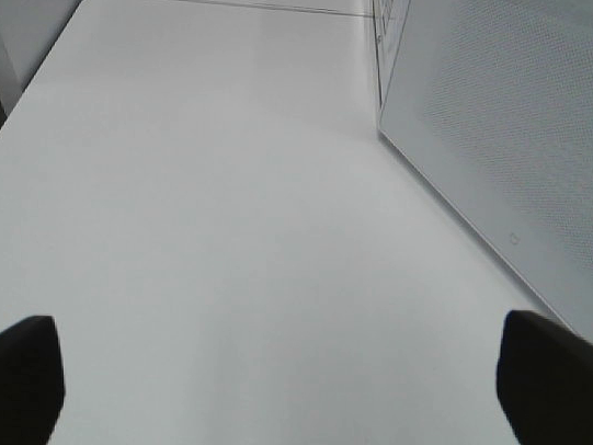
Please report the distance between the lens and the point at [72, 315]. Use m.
0.386 m.
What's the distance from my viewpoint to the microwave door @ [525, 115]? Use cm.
37.3 cm.
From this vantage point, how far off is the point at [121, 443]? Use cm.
33.1 cm.
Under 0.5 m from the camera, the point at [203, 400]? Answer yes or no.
Yes.
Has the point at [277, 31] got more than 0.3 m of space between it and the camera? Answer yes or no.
Yes.
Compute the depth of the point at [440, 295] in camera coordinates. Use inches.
16.4 in.
